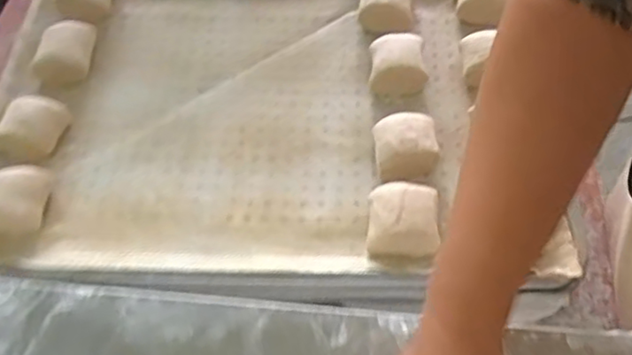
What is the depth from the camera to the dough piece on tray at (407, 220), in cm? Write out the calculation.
Edge pixels: (402, 181), (402, 257)
True size across the view ≈ 6.9 cm
Apparent size = 257 - 181 = 76 px
Focal length ≈ 650 px
Depth = focal length * true size / apparent size = 650 * 6.9 / 76 = 59.0 cm
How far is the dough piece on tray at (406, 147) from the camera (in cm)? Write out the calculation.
Edge pixels: (405, 112), (405, 180)
True size across the view ≈ 6.8 cm
Apparent size = 180 - 112 = 68 px
Depth = focal length * true size / apparent size = 650 * 6.8 / 68 = 65.0 cm
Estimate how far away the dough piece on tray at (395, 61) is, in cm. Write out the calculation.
Edge pixels: (398, 33), (398, 97)
True size across the view ≈ 7.0 cm
Apparent size = 97 - 33 = 64 px
Depth = focal length * true size / apparent size = 650 * 7.0 / 64 = 71.1 cm
